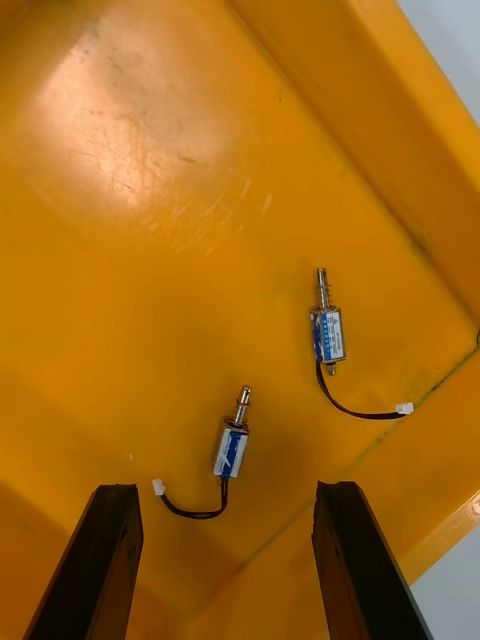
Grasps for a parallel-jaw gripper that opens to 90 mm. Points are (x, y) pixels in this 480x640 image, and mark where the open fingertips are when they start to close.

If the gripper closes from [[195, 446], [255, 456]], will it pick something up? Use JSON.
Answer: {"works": true}

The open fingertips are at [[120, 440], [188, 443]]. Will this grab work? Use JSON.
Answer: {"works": false, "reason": "misses"}

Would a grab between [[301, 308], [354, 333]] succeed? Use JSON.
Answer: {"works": true}

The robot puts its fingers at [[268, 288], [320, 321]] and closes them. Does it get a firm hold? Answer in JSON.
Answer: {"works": false, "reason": "finger_hits_object"}

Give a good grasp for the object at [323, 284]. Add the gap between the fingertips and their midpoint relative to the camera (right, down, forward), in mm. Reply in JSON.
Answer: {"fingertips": [[292, 316], [351, 310]], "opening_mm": 36, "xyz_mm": [53, 2, 228]}

